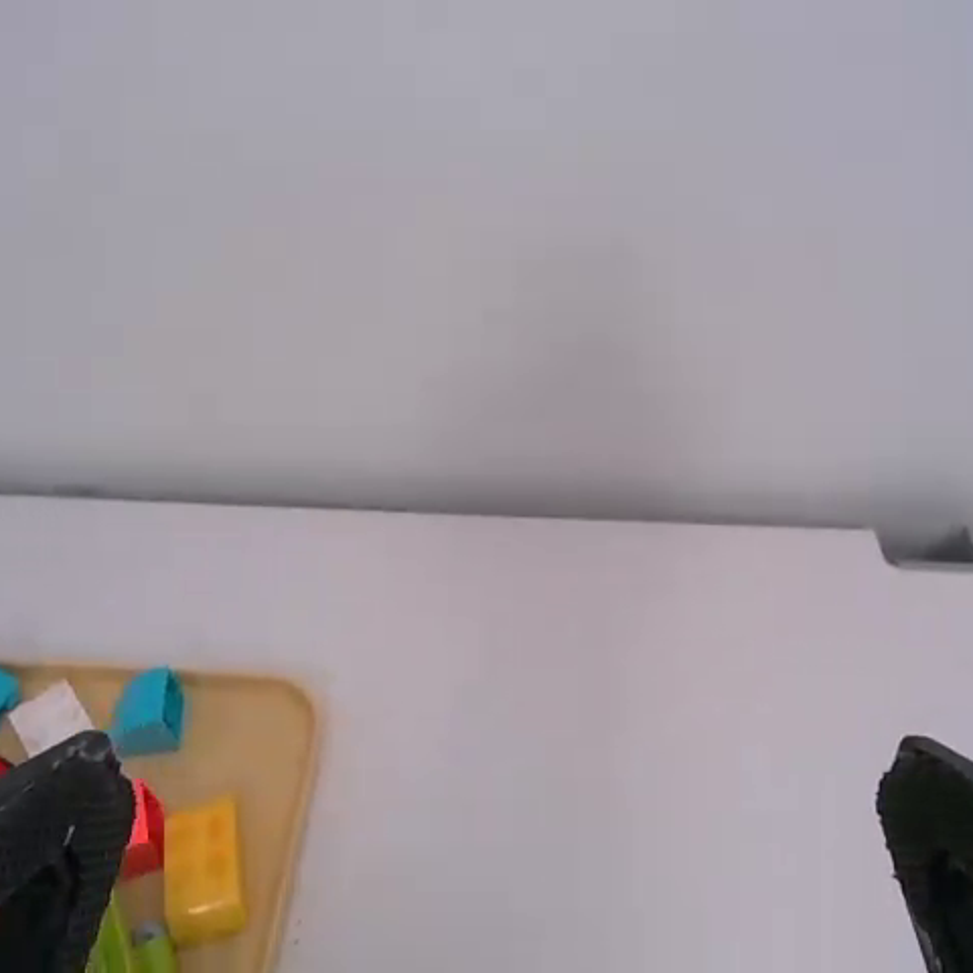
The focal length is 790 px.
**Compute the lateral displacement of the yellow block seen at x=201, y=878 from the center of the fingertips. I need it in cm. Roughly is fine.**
Left: 13 cm

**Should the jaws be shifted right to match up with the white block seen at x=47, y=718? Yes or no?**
No

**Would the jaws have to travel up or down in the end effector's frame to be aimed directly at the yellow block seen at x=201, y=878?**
Down

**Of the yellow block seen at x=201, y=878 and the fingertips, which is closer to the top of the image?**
The fingertips

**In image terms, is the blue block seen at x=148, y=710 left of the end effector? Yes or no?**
Yes

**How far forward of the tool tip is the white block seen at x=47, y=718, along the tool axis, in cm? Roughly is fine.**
25 cm

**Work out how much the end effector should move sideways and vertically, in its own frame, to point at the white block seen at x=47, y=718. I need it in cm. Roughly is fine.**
Left: 24 cm and down: 21 cm

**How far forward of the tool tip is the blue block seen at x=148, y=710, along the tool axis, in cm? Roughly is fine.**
24 cm

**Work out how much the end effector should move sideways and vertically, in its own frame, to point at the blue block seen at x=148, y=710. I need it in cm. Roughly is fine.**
Left: 18 cm and down: 20 cm

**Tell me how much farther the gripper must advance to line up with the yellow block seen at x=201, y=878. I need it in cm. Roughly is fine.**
17 cm

